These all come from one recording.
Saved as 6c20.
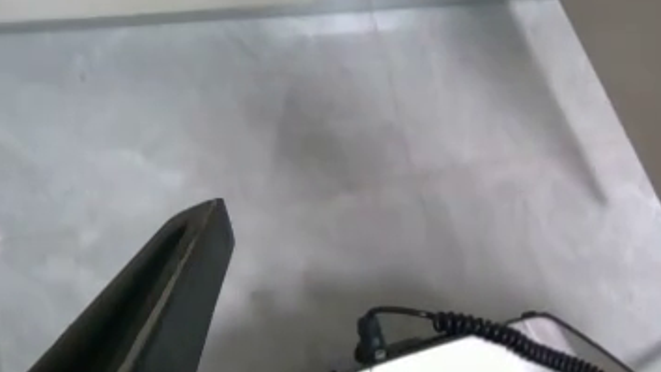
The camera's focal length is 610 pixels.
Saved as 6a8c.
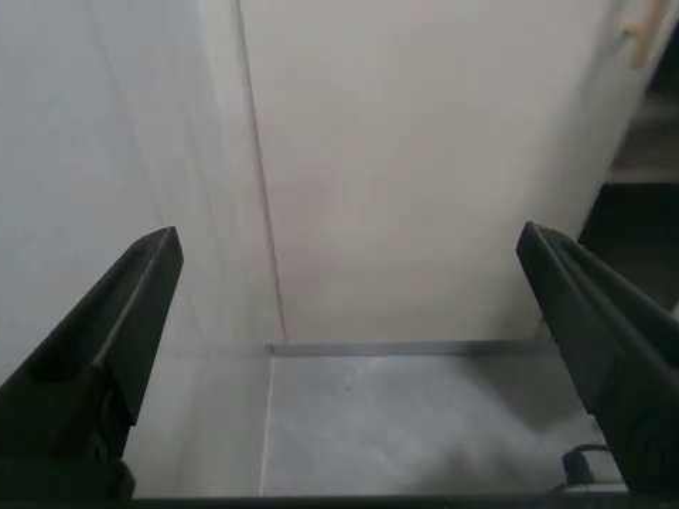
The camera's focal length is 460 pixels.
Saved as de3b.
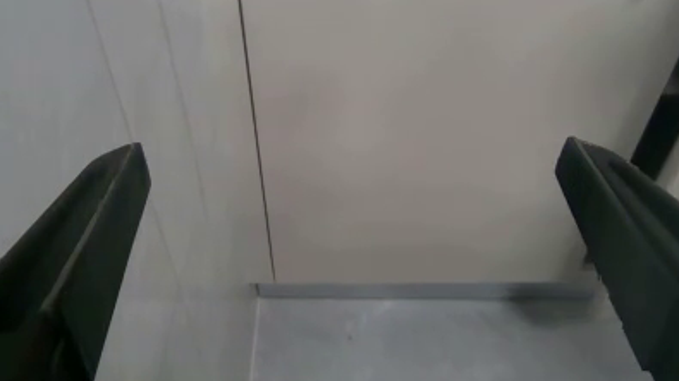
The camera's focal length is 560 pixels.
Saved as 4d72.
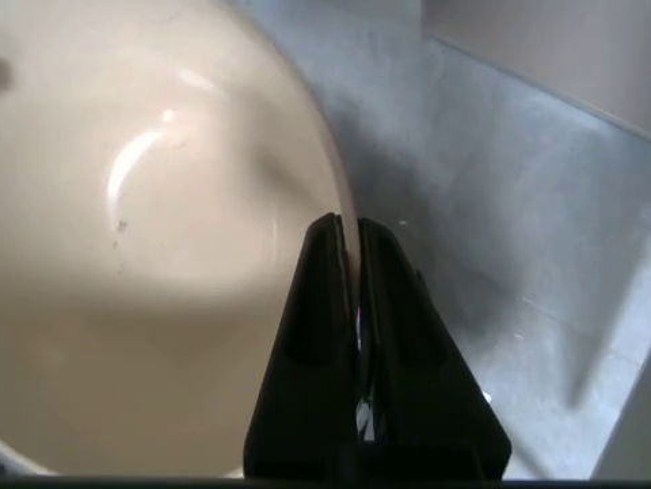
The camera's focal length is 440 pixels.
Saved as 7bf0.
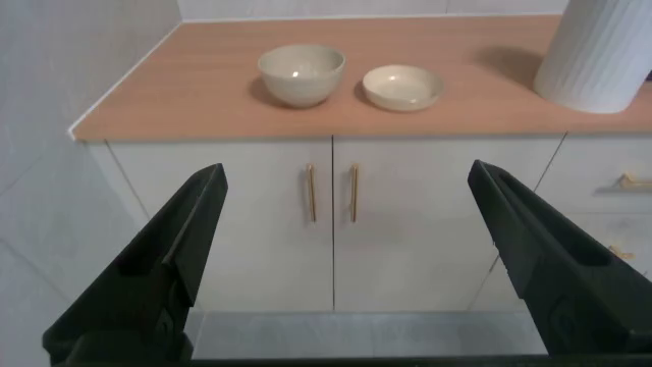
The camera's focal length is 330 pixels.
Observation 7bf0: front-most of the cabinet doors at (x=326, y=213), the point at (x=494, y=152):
The point at (x=494, y=152)
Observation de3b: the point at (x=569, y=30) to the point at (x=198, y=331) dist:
16.2 inches
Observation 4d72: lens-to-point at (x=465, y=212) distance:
26.4 inches
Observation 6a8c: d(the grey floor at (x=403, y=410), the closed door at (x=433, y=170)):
17.5 inches
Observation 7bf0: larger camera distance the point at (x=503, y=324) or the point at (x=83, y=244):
The point at (x=503, y=324)
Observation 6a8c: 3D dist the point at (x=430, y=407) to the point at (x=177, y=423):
22.0 inches
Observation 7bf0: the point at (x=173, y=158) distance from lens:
22.4 inches
